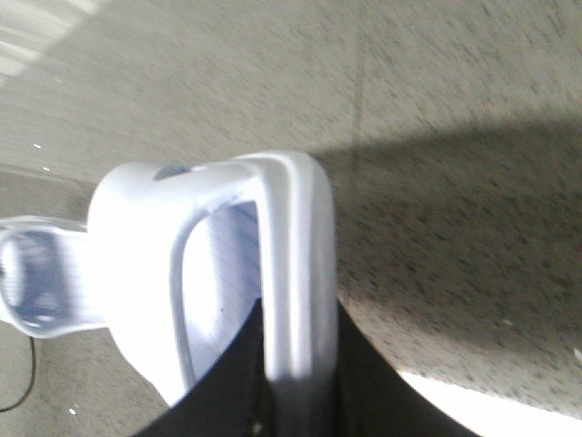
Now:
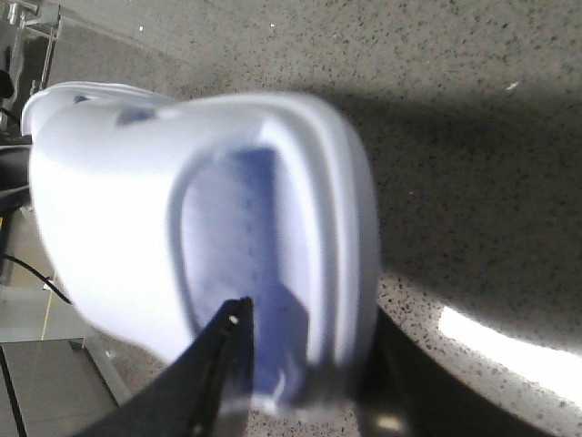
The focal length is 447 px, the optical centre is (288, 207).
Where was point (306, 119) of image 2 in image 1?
moved
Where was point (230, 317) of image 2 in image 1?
on the gripper
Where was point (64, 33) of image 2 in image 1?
out of view
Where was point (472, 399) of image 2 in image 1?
on the gripper
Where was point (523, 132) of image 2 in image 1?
hidden
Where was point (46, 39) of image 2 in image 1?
out of view
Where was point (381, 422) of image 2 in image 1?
on the gripper
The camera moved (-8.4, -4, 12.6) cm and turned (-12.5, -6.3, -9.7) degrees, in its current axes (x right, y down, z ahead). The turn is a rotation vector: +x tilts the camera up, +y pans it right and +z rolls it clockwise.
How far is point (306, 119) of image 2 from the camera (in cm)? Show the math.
In image 1: it moved, so can't triangulate
Depth by eye ≈ 10.8 cm
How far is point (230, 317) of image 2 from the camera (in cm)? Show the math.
In image 1: it moves with the camera, so can't triangulate
Depth by eye ≈ 10.0 cm
